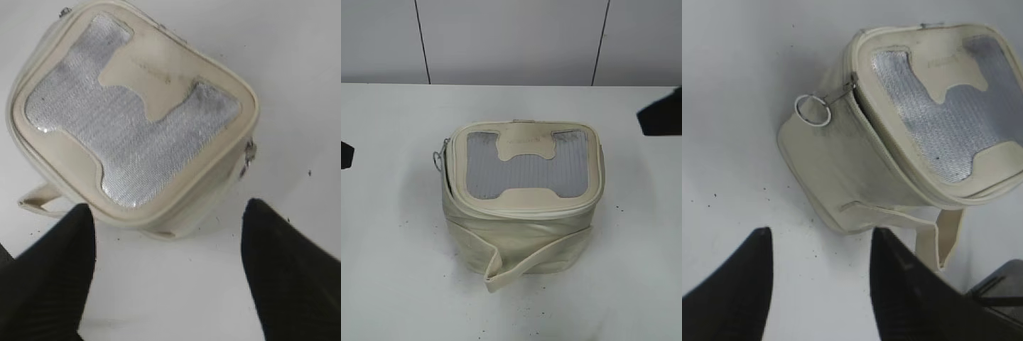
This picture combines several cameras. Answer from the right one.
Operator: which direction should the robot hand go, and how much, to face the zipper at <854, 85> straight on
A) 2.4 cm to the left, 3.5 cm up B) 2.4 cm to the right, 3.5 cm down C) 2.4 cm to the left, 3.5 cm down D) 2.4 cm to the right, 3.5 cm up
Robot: D) 2.4 cm to the right, 3.5 cm up
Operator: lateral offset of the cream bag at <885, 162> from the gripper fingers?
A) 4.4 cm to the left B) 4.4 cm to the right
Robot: B) 4.4 cm to the right
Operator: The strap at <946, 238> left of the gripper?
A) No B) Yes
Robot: A) No
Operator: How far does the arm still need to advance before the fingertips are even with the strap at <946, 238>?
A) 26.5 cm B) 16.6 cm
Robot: B) 16.6 cm
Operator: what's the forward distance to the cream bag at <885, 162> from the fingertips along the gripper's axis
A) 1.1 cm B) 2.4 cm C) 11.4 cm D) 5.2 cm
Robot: C) 11.4 cm
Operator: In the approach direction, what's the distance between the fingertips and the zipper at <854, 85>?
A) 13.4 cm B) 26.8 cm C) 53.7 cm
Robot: A) 13.4 cm
